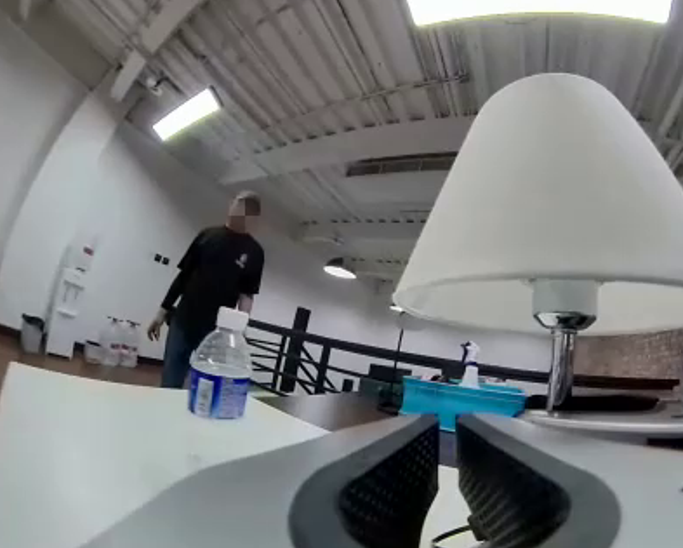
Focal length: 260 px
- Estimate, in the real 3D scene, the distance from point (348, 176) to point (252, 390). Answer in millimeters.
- 2691mm
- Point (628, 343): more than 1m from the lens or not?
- yep
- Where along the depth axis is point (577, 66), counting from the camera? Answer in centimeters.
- 101.4cm
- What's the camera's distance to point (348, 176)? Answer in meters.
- 2.912m
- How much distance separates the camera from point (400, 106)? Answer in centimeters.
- 208.6cm
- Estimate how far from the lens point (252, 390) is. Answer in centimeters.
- 310.6cm
